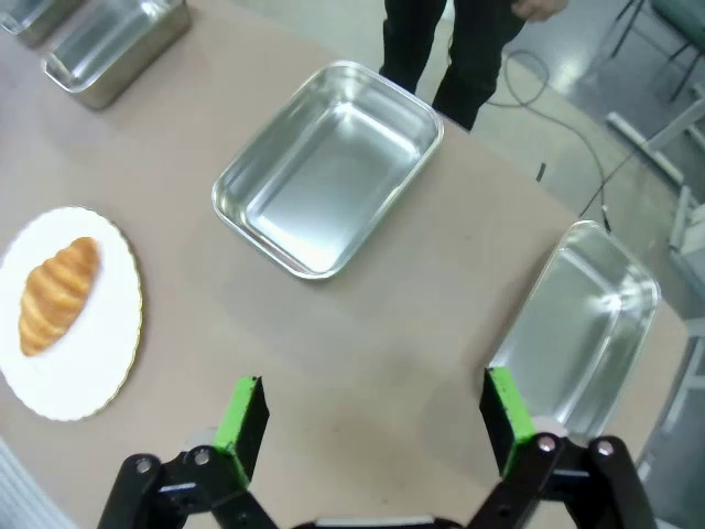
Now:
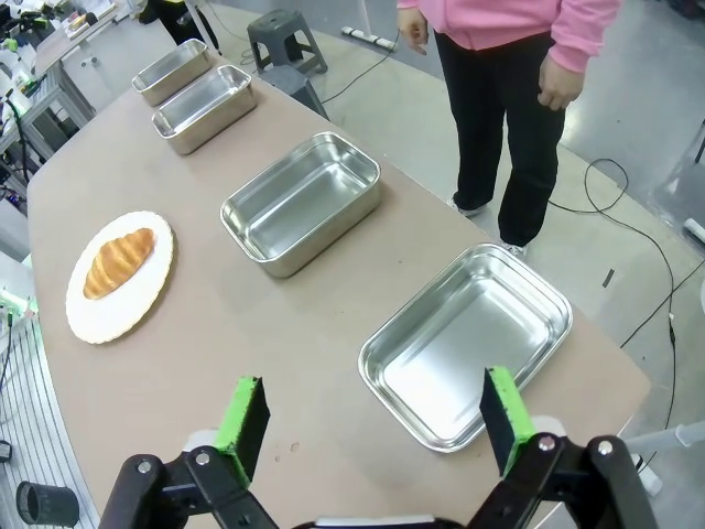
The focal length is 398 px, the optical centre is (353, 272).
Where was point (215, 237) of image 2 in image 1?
[192, 231]
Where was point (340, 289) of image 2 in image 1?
[405, 283]
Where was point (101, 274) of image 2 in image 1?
[42, 325]
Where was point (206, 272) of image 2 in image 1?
[198, 287]
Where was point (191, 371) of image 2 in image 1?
hidden
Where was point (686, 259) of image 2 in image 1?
[613, 152]
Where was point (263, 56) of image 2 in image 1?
out of view
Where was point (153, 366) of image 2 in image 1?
[169, 436]
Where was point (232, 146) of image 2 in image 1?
[172, 85]
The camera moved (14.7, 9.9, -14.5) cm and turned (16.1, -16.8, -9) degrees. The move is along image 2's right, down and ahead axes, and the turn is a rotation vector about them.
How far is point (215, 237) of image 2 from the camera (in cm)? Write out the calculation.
Match in image 1: (192, 231)
Lens distortion: too large to triangulate
Depth ≈ 52.8 cm
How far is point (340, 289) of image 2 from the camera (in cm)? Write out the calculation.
Match in image 1: (405, 283)
Lens distortion: small
Corrected for the turn = (405, 283) rotated by (-16.1, 16.8, 9) degrees = (527, 425)
Parallax in x = 527 - 340 = 187 px
Pixels from centre = 527 - 353 = 174 px
Depth = (focal length · move right - pixels from centre · move ahead) / parallax = (398 · 14.7 - 174 · (-14.5)) / 187 = (5850.6 - (-2523)) / 187 = 8373.6 / 187 = 44.8 cm
